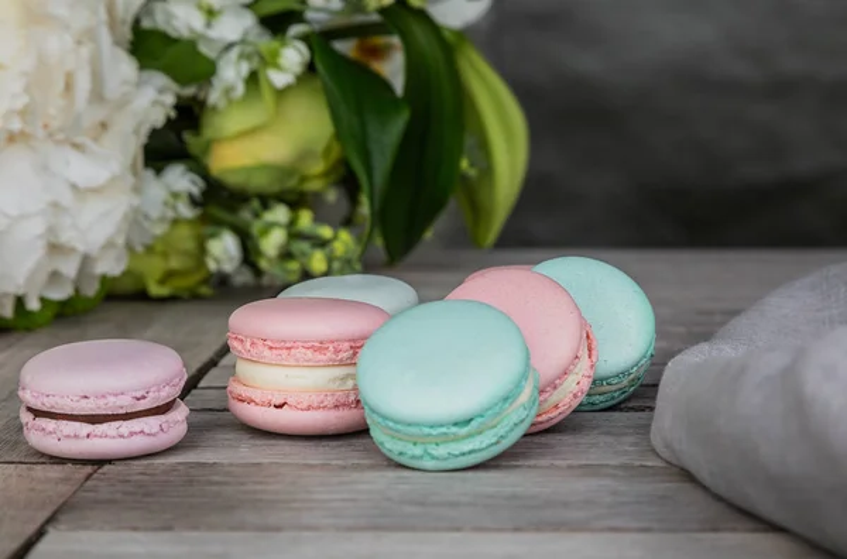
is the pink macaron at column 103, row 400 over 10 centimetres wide No.
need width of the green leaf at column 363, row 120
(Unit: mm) 29 millimetres.
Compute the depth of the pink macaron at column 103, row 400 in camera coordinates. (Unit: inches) 18.0 inches.
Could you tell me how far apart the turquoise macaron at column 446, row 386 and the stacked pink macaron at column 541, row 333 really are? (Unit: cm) 4.6 centimetres.
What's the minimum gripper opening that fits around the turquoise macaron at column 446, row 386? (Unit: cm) 4.4 centimetres.
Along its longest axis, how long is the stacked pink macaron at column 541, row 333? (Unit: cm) 4.3 centimetres.
